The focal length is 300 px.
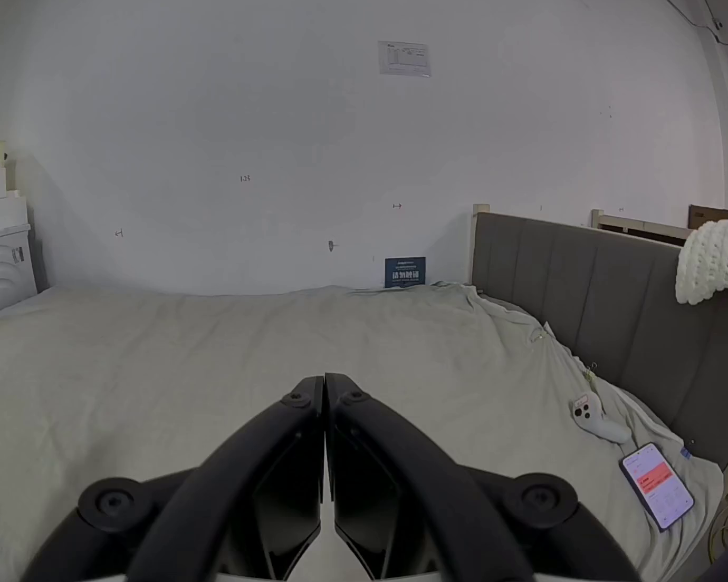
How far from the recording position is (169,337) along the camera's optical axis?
716 mm

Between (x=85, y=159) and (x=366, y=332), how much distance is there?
1.472m

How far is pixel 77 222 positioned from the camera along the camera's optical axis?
969 millimetres

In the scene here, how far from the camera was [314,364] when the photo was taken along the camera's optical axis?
0.661 meters

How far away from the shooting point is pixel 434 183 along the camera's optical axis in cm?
116.7

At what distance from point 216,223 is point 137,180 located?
429mm

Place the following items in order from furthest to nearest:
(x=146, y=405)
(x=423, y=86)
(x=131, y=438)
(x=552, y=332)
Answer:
1. (x=423, y=86)
2. (x=552, y=332)
3. (x=146, y=405)
4. (x=131, y=438)

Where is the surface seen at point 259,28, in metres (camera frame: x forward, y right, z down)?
(0.846, -0.406, -1.067)

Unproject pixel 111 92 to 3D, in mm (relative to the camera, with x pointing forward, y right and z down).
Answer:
(804, -1131, -863)

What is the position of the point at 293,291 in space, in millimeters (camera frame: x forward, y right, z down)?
(1216, -291, 4)

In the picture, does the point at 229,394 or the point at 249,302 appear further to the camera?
the point at 249,302

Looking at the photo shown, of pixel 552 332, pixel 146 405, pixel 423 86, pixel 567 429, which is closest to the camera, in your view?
pixel 567 429

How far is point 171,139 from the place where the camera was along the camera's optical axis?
3.106 ft

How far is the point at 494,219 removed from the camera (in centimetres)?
99.4

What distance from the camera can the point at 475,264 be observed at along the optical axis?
3.740 ft

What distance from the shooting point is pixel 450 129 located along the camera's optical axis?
1105 millimetres

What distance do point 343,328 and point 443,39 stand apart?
1.260 m

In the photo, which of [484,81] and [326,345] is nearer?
[326,345]

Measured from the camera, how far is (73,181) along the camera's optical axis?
90.2 cm

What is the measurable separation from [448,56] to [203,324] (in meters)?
1.418

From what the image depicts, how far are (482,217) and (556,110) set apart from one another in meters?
0.795

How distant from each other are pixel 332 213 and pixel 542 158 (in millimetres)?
1046
